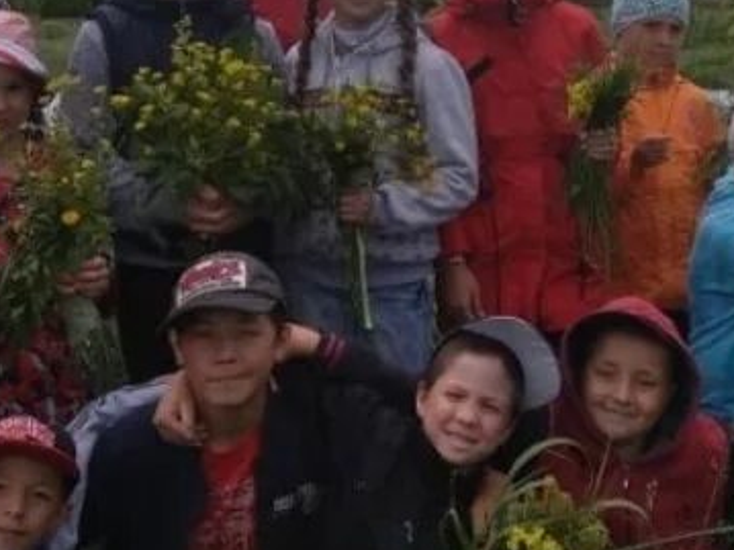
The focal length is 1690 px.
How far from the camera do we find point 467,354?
4.12 metres

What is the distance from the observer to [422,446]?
4.16 m

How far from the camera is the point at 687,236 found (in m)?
5.32

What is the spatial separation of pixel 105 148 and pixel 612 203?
5.46ft

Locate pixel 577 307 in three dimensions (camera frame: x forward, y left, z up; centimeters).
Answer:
(515, -64, -10)

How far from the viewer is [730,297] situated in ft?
15.2

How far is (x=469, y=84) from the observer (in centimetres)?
512

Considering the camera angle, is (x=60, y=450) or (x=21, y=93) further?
(x=21, y=93)

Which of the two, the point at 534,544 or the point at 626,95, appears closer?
the point at 534,544

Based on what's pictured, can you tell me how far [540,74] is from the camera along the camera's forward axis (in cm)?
515

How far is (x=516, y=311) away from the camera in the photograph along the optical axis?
5.13m

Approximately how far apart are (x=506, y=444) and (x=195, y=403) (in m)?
0.78

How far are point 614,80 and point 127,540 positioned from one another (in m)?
1.87

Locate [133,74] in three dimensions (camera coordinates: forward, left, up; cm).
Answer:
(464, 63, 55)

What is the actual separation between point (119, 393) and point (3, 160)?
2.33 feet

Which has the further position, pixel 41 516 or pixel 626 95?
pixel 626 95

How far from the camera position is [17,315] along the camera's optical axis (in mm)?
4190

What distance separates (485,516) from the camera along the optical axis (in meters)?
3.96

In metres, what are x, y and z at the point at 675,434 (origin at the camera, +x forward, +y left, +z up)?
(4.25, -0.78, -0.40)

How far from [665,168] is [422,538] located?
1.76 m

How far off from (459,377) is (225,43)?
1161mm
